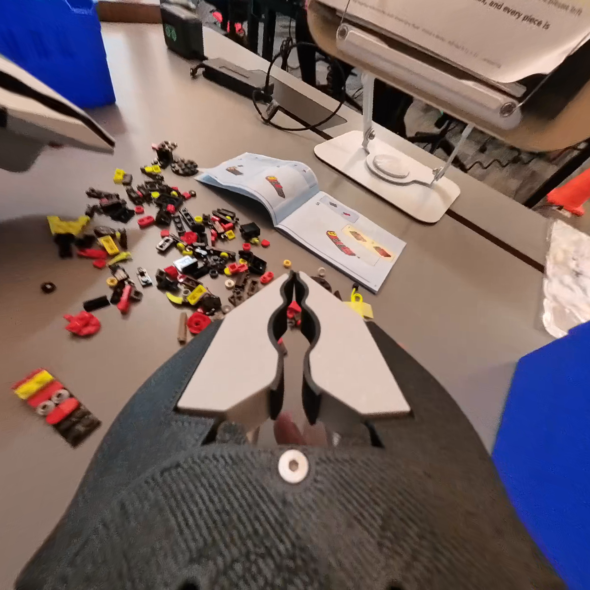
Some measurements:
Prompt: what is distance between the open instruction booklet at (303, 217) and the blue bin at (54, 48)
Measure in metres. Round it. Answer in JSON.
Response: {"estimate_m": 0.34}

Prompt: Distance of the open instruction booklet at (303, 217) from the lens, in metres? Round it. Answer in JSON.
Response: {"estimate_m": 0.30}

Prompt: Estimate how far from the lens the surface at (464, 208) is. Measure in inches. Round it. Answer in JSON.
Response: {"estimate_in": 16}

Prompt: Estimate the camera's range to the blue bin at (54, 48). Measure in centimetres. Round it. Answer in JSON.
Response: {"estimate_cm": 28}

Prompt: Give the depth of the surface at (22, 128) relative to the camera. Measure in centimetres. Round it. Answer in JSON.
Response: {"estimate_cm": 17}

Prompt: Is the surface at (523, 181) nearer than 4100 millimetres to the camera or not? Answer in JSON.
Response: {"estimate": true}

